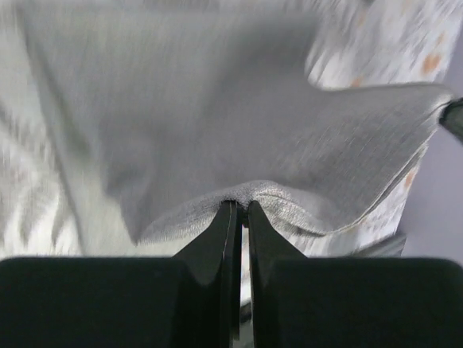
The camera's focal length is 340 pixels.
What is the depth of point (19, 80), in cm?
19.3
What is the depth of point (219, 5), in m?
0.27
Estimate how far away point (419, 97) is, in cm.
23.9
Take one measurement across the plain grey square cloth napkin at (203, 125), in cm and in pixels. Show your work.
Actual span ≈ 23.9 cm
Edges: (71, 119), (429, 136)
Apparent span = √((429 - 71)² + (136 - 119)²) = 358 px
